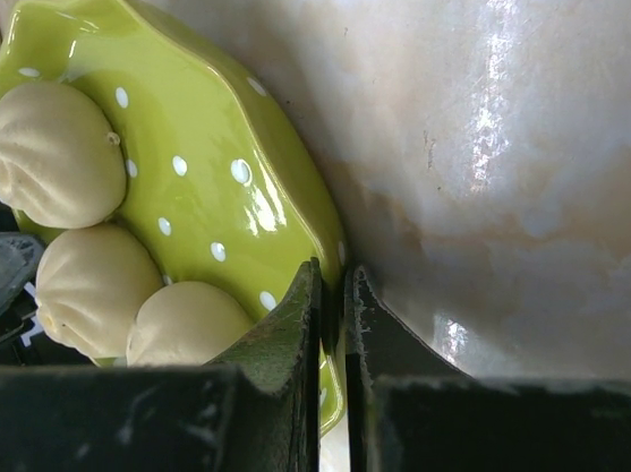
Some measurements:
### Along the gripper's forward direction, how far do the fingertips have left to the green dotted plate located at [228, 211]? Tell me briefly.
2.8 centimetres ahead.

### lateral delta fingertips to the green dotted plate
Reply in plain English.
3.9 centimetres left to line up with the green dotted plate.

